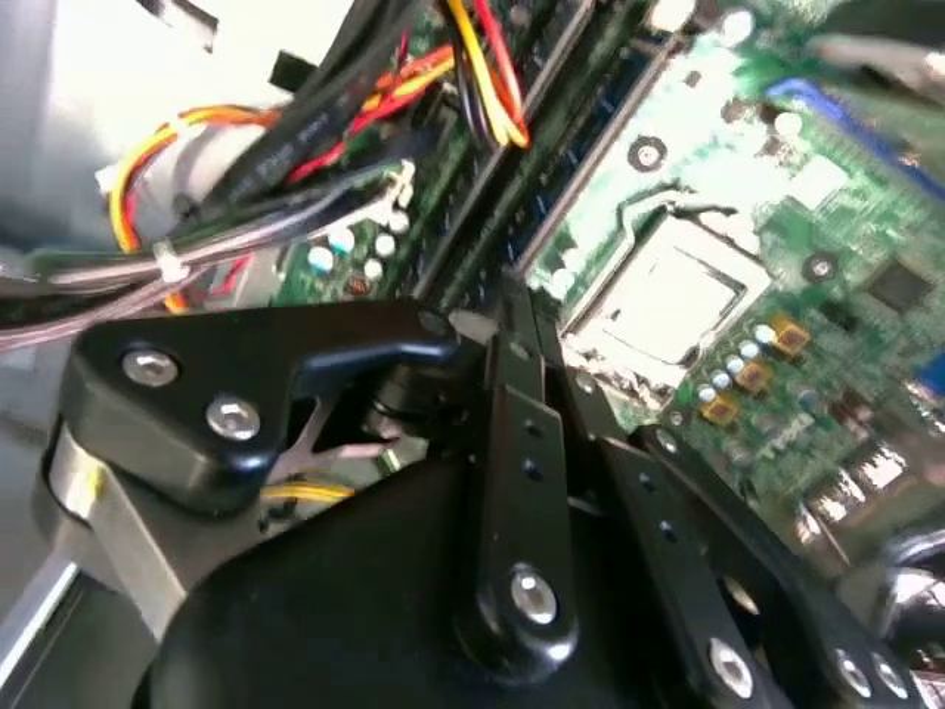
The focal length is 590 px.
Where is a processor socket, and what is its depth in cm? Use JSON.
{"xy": [651, 313], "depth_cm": 19.7}
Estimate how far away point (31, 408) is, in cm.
20.1
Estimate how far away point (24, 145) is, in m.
0.186
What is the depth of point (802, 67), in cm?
16.0
